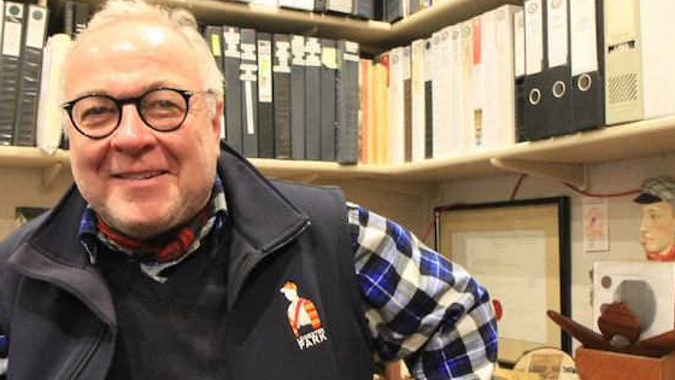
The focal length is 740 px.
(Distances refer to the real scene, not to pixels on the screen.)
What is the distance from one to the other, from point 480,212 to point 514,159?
0.45 m

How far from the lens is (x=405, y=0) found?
2.07m

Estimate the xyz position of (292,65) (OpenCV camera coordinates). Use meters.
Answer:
(-0.12, -0.33, 1.99)

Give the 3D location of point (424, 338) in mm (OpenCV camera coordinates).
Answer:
(136, 229, 1148)

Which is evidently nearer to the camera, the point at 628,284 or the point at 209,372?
the point at 209,372

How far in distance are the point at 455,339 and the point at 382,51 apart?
1.42 m

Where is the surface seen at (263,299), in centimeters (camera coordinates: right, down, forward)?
(-11, 16, 108)

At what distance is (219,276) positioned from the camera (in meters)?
1.13

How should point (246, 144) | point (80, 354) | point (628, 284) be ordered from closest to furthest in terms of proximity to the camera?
point (80, 354) → point (628, 284) → point (246, 144)

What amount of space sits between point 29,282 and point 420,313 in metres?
0.57

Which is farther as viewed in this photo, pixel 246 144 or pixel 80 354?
pixel 246 144

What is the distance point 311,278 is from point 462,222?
1182 mm

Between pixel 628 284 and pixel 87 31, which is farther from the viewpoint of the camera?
pixel 628 284

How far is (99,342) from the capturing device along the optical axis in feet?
3.47

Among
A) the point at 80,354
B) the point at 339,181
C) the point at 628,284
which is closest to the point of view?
the point at 80,354

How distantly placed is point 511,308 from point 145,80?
1.28 metres

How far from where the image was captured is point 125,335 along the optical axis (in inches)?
42.7

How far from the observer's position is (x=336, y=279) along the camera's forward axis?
1.13 meters

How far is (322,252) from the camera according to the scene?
1.13m

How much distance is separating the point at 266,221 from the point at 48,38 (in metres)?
0.99

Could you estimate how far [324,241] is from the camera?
1134 millimetres

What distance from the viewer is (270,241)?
3.58 ft

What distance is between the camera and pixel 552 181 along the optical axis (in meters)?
1.89
